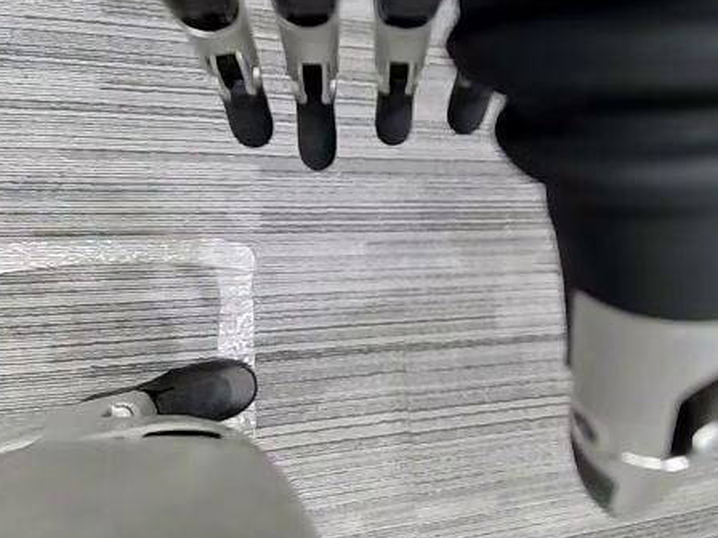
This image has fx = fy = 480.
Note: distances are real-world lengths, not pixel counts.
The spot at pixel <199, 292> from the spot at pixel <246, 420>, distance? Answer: about 15.2 centimetres
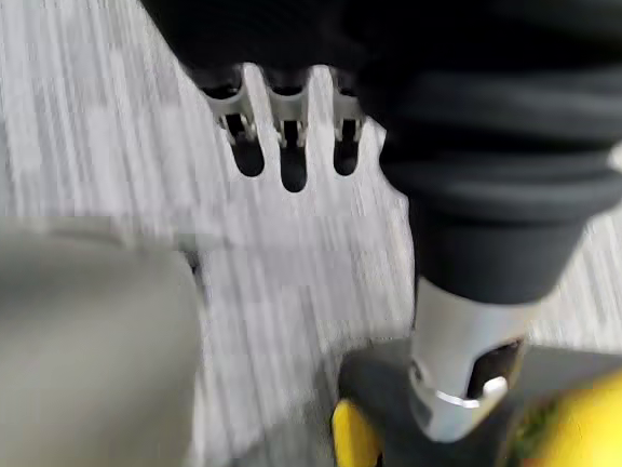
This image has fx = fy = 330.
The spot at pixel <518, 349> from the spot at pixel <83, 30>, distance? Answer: about 71.2 centimetres
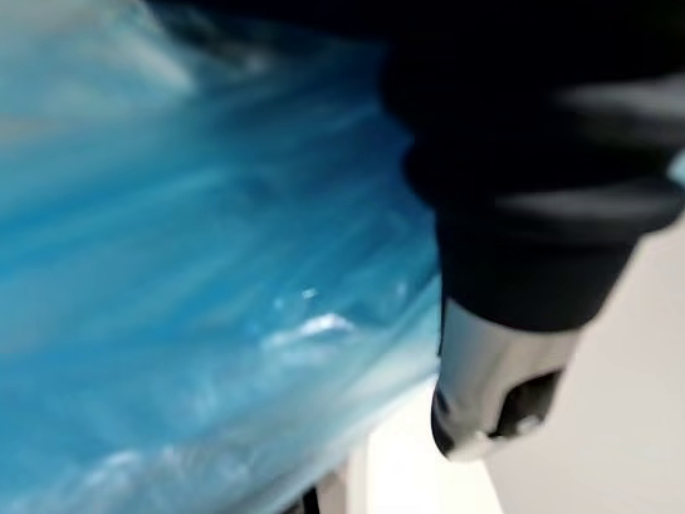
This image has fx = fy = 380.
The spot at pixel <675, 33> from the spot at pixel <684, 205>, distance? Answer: about 4.9 centimetres
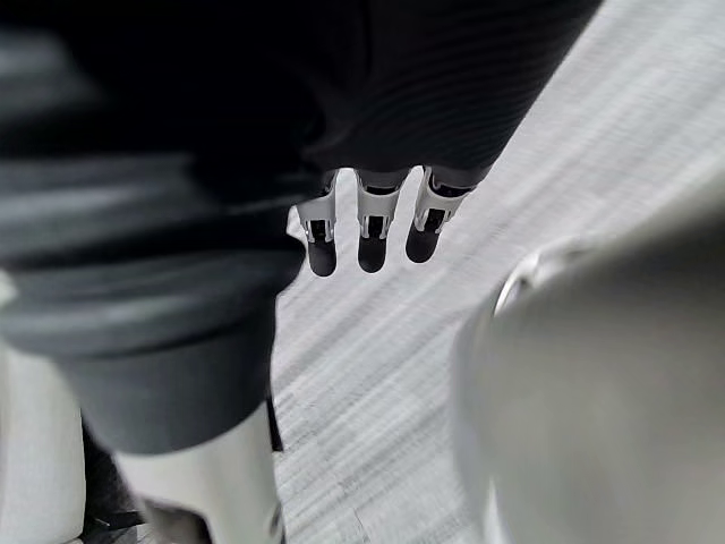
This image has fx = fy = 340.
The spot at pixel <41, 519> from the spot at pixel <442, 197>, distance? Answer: about 85.6 centimetres
